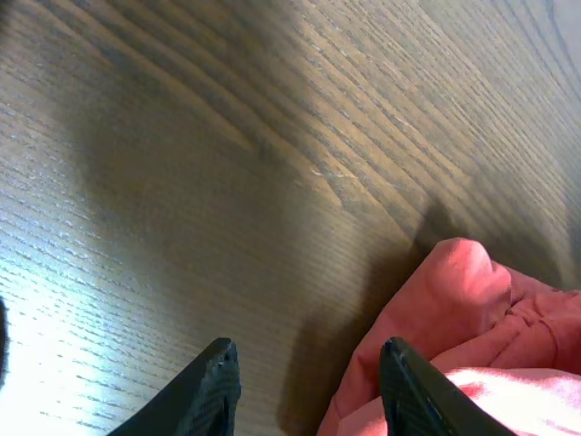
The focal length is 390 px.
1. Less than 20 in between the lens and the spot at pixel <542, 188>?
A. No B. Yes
B
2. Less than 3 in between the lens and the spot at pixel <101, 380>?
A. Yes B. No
B
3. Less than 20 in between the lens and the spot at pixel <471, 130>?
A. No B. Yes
B
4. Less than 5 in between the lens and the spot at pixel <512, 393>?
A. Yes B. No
B
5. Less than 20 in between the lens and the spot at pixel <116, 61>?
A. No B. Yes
B
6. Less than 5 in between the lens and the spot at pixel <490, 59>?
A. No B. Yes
A
